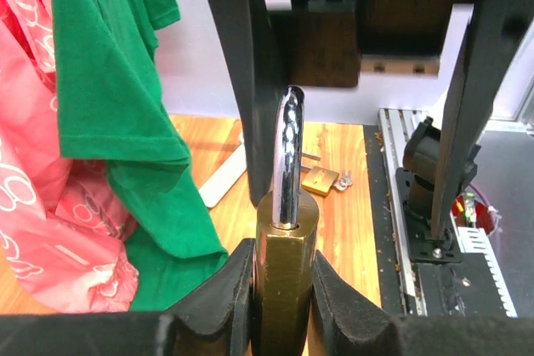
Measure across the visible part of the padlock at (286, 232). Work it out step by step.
Real size: about 1.4 cm
Edges: (256, 230), (316, 234)
Size in the image = sqrt((316 - 256)^2 + (234 - 230)^2) = 60 px
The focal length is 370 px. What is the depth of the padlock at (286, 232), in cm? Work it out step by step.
Depth = focal length * real size / size in the image = 370 * 1.4 / 60 = 8.6 cm
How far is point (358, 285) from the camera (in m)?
0.469
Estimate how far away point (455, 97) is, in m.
0.144
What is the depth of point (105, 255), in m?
0.368
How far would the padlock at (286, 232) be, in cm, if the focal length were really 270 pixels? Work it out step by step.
Depth = focal length * real size / size in the image = 270 * 1.4 / 60 = 6.3 cm
